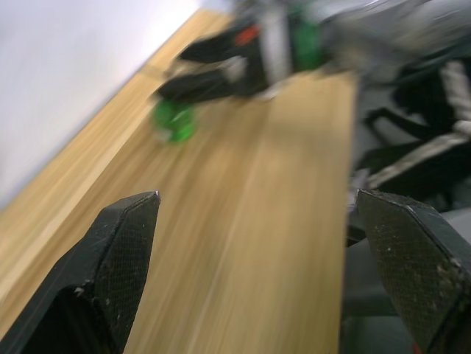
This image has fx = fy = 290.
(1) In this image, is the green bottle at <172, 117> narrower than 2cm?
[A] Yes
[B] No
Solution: B
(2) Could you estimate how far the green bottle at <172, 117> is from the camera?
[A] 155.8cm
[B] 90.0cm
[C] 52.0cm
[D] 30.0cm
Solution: D
